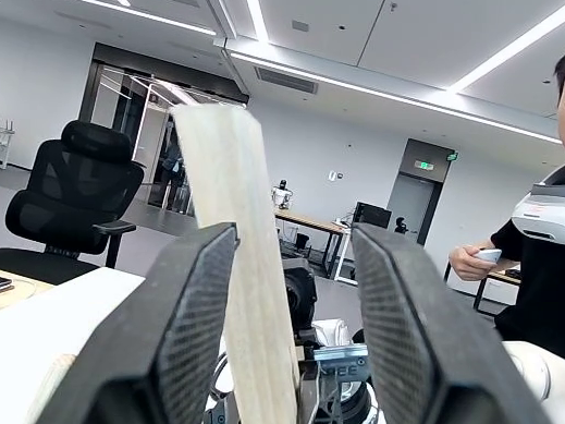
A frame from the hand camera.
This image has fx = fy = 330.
> Find the depth of the spot at pixel (410,310). I need it in cm.
6.0 centimeters.
> Find the depth of the spot at pixel (33,193). I need it in cm.
165.0 centimeters.
> Find the depth of the spot at pixel (377,251). I need it in cm.
7.5 centimeters.
> Find the depth of the spot at pixel (279,324). I need it in cm.
15.0 centimeters.
> Find the depth of the spot at pixel (185,266). I need it in cm.
7.1 centimeters.
> Find the depth of the spot at pixel (189,289). I need it in cm.
6.6 centimeters.
